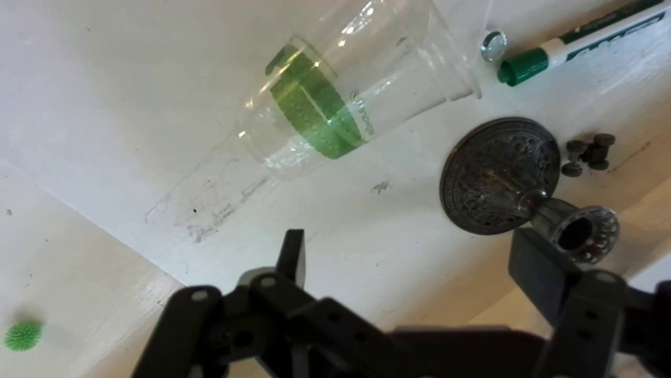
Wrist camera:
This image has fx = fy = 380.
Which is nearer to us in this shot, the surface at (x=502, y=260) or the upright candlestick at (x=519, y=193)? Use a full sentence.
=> Comparing how far the surface at (x=502, y=260) and the upright candlestick at (x=519, y=193) are from the camera, the nearer is the upright candlestick at (x=519, y=193).
